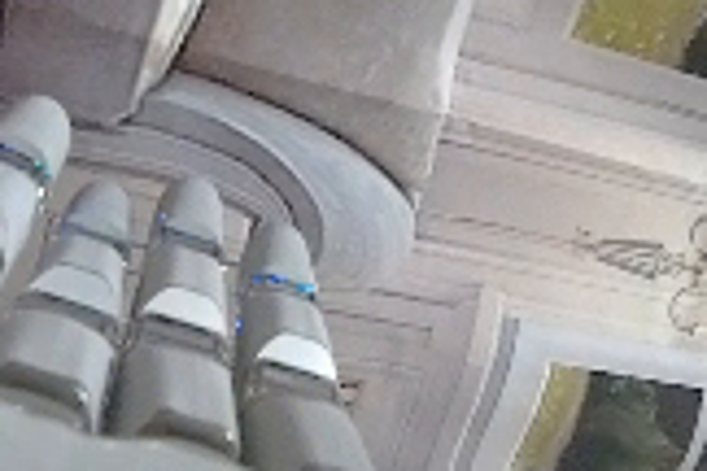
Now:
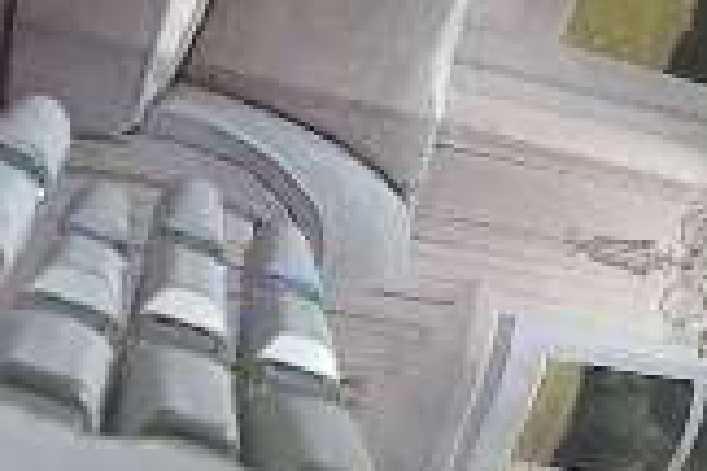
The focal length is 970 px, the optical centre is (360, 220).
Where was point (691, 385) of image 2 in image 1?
[701, 393]
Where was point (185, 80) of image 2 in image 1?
[182, 70]
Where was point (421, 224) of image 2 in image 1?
[424, 223]
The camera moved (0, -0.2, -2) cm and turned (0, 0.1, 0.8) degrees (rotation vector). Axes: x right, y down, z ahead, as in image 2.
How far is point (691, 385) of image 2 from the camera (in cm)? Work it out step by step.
Same point in image 1: (701, 393)
Lens distortion: small, but non-square pixels can throw off triangulation
Depth by eye ≈ 72.0 cm
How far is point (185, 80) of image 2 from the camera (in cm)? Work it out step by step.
Same point in image 1: (182, 70)
Lens distortion: small, but non-square pixels can throw off triangulation
Depth by eye ≈ 59.9 cm
